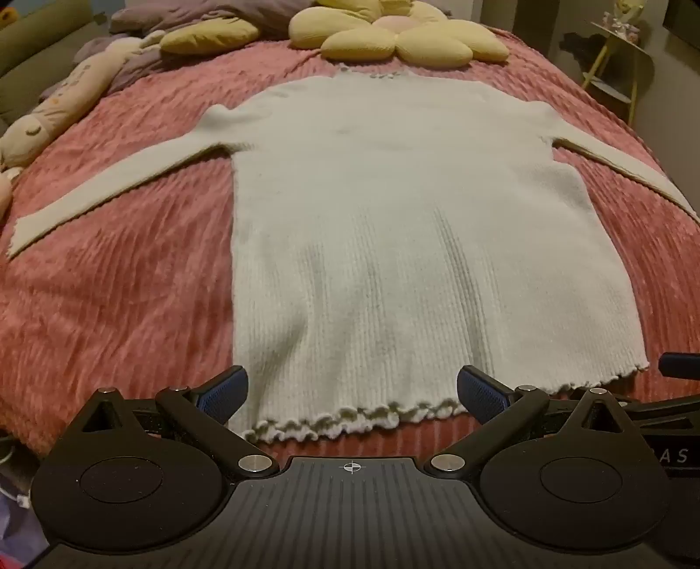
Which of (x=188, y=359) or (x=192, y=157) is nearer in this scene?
(x=188, y=359)

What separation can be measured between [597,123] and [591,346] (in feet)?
1.659

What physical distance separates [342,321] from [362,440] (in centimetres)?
8.2

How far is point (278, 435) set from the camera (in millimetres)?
195

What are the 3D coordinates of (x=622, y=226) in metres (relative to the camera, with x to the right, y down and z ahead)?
(0.311, -0.071, 0.273)

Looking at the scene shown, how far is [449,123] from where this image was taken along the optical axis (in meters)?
0.379

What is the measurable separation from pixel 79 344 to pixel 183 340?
12.5cm

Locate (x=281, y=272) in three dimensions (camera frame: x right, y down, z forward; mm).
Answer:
(-51, -12, 242)

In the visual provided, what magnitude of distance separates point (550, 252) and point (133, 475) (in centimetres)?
31.5

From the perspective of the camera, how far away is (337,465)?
0.201 feet

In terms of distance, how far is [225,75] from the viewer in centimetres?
55.1

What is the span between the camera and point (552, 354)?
21.4 cm

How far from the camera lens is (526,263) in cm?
25.1

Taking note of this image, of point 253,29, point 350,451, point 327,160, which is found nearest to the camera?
point 350,451

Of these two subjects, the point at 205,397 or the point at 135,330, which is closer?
the point at 205,397

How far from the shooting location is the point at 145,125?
454mm

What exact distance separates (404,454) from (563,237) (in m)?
0.241

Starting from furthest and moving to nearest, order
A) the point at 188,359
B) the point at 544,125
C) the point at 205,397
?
the point at 544,125 → the point at 188,359 → the point at 205,397

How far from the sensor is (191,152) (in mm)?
355

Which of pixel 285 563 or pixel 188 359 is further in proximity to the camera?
pixel 188 359

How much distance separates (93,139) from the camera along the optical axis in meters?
0.460

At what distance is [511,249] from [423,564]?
26.7 centimetres

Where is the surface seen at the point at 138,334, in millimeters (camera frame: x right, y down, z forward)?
(-183, 39, 238)
